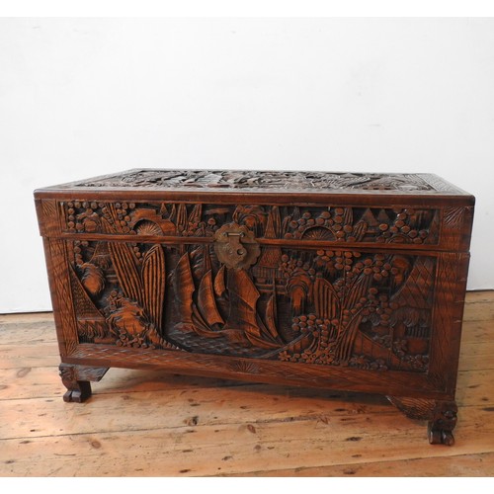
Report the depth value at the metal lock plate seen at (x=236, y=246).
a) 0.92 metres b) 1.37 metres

b) 1.37 metres

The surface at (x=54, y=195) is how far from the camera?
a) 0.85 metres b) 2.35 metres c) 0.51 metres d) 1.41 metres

d) 1.41 metres

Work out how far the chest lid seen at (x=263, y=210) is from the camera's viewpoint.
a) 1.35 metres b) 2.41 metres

a) 1.35 metres

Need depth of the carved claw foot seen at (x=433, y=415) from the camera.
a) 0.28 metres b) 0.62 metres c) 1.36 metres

c) 1.36 metres

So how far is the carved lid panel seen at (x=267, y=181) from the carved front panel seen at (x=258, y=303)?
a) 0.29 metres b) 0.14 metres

a) 0.29 metres

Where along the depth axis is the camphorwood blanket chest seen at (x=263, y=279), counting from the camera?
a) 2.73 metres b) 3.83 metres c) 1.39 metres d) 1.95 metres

c) 1.39 metres

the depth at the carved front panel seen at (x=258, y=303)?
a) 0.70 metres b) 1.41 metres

b) 1.41 metres

